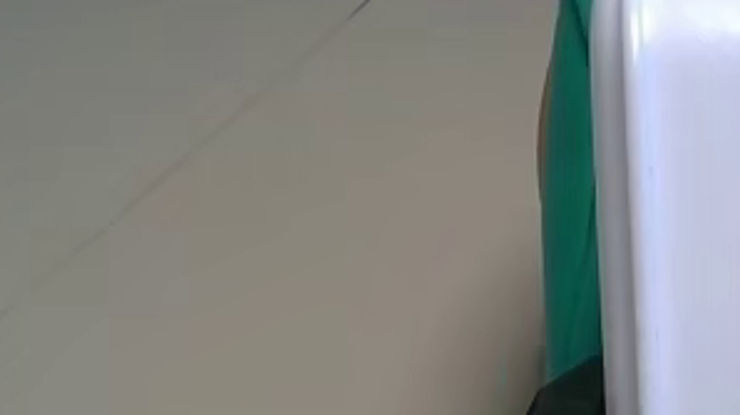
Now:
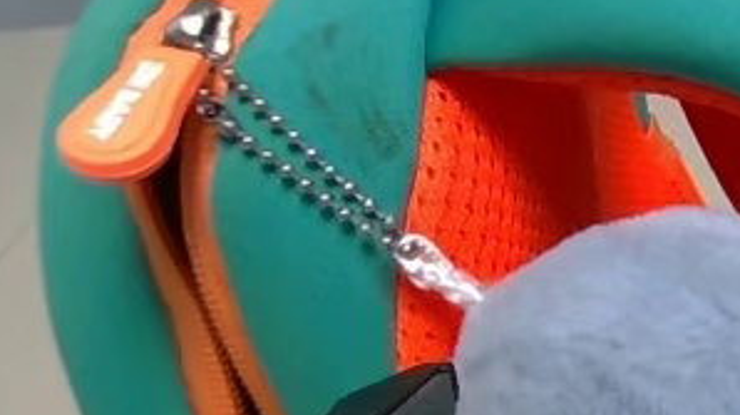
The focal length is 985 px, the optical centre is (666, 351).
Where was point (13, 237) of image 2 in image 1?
[222, 130]
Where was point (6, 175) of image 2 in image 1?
[212, 78]
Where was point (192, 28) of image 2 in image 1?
out of view
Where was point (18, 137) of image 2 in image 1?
[222, 50]
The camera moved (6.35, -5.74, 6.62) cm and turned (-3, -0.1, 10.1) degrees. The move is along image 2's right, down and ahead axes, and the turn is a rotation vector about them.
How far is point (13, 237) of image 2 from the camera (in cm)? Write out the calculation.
Match in image 1: (222, 130)
Lens distortion: too large to triangulate
Estimated depth ≈ 54.7 cm
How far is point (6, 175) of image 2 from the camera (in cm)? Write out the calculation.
Match in image 1: (212, 78)
Lens distortion: too large to triangulate
Estimated depth ≈ 60.0 cm
